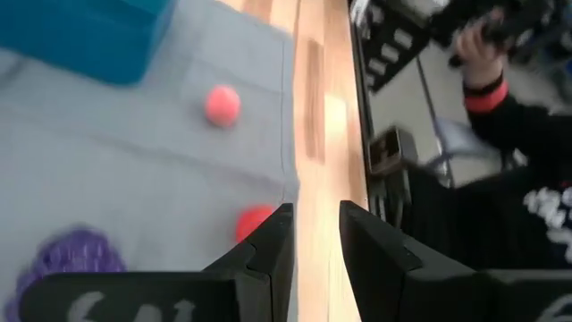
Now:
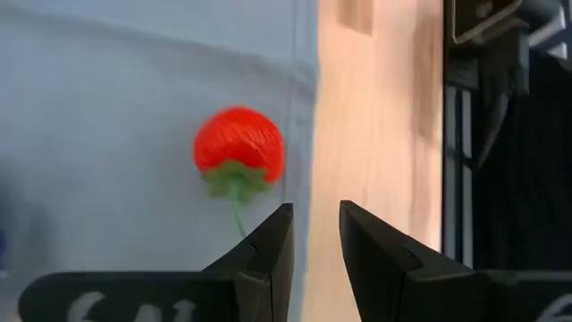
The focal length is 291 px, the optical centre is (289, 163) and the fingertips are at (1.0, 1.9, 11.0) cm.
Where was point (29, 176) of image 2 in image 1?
[126, 240]
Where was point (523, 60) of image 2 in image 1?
[406, 186]
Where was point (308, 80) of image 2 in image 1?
[294, 190]
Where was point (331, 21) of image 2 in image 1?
[302, 156]
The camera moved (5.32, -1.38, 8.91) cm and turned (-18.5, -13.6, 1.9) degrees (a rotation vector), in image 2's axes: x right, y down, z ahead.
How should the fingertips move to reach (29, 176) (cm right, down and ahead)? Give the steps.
Match in image 1: (126, 240)
Lens distortion: small
Without the rotation = (126, 240) rotated by (18.5, 13.6, -1.9) degrees = (212, 145)
Shift in x = 212 − 29 = 183 px
Pixels from centre = 212 − 289 = -77 px
Depth = (focal length × move right − pixels from centre × move ahead) ÷ shift = (291 × 5.32 − (-77) × 8.91) ÷ 183 = (1548.12 − (-686.07)) ÷ 183 = 2234.19 ÷ 183 = 12.2 cm
Right of the camera ≈ -11.1 cm
Down from the camera ≈ 0.5 cm
From the fingertips = (right, down, depth) − fingertips = (-11.1, 0.5, 12.2) − (1.0, 1.9, 11.0) = (-12.1, -1.4, 1.2) cm
Between the fingers? no
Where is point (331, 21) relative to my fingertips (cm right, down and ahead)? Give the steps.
Match in image 1: (302, 156)
Lens distortion: small
Without the rotation = (302, 156) rotated by (18.5, 13.6, -1.9) degrees = (375, 53)
Shift in x = 375 − 331 = 44 px
Pixels from centre = 375 − 289 = 86 px
Depth = (focal length × move right − pixels from centre × move ahead) ÷ shift = (291 × 5.32 − 86 × 8.91) ÷ 44 = (1548.12 − 766.26) ÷ 44 = 781.86 ÷ 44 = 17.8 cm
Right of the camera = (x − centre x) × depth ÷ focal length = (331 − 289) × 17.8 ÷ 291 = 2.6 cm
Down from the camera = (y − centre y) × depth ÷ focal length = (21 − 163) × 17.8 ÷ 291 = -8.7 cm
From the fingertips = (right, down, depth) − fingertips = (2.6, -8.7, 17.8) − (1.0, 1.9, 11.0) = (1.6, -10.6, 6.8) cm
Between the fingers? no
